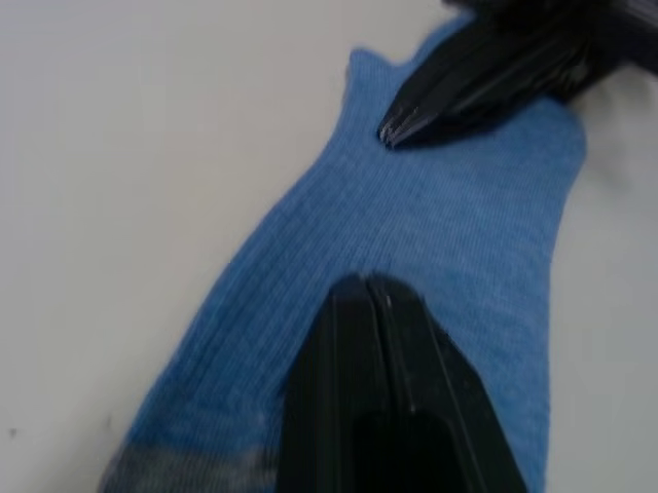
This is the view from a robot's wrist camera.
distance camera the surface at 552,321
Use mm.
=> 103mm
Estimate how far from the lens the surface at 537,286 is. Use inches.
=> 4.2in
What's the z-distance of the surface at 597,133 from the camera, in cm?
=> 15.8cm
